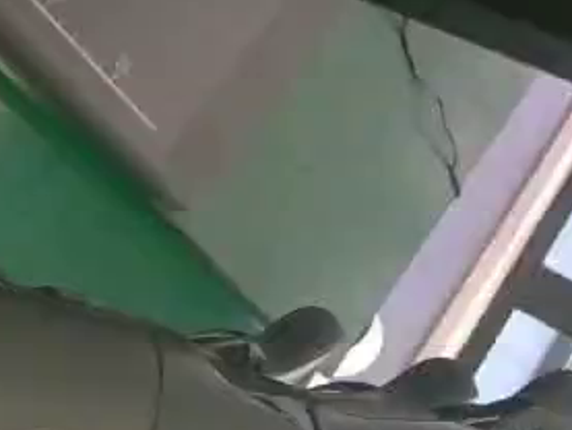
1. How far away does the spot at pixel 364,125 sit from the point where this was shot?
60 centimeters, roughly.
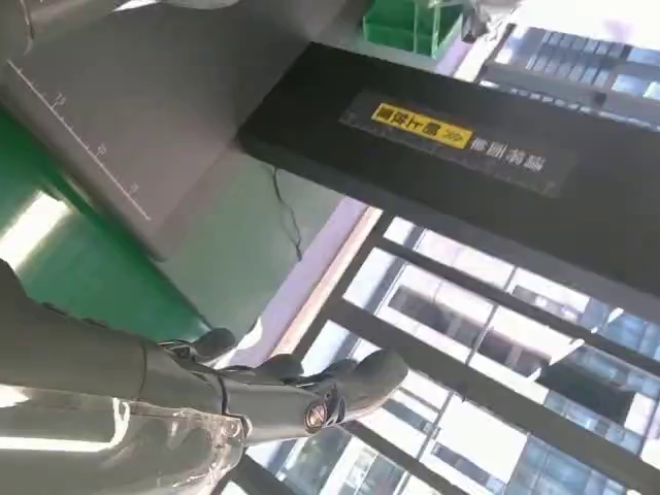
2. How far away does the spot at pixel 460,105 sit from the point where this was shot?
41 centimeters, roughly.
